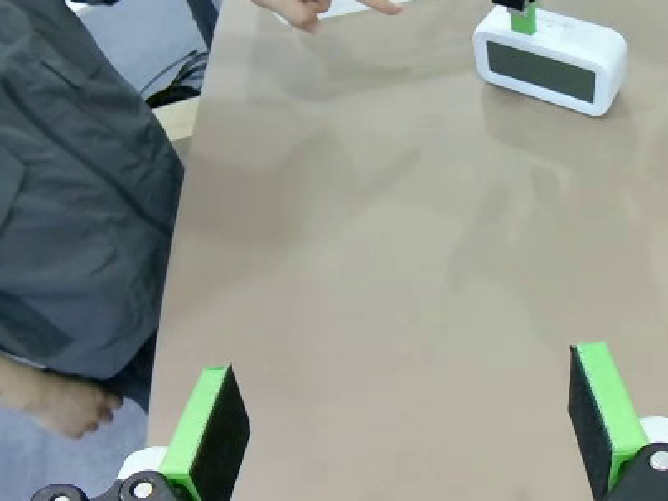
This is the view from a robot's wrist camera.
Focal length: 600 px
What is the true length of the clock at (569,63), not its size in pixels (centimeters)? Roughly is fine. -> I make the clock at (569,63) about 14 centimeters.
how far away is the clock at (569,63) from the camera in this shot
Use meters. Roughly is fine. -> I'd say 0.50 meters.
